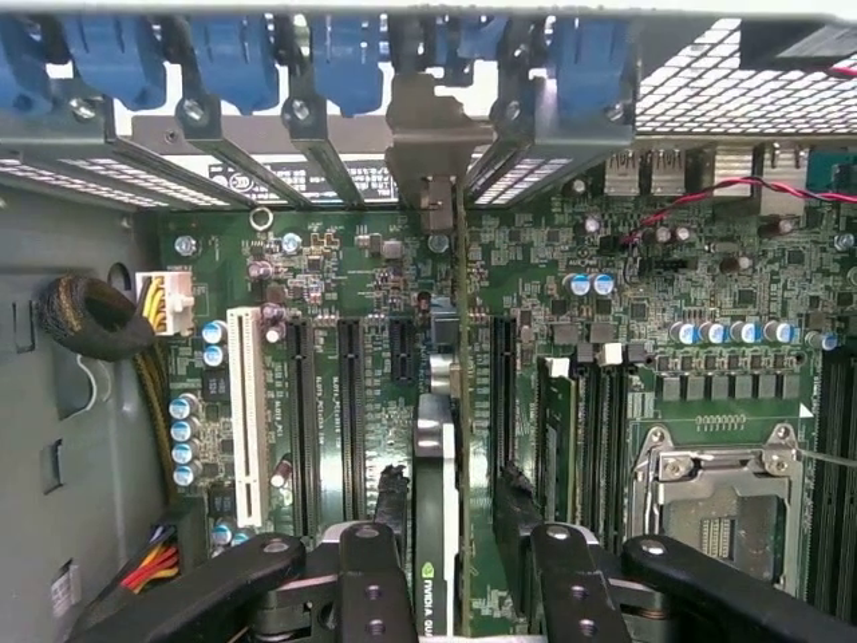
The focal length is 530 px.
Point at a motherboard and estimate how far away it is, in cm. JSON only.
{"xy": [644, 374], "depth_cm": 22.0}
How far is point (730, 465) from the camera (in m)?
0.223
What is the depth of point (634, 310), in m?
0.217
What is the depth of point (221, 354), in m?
0.205
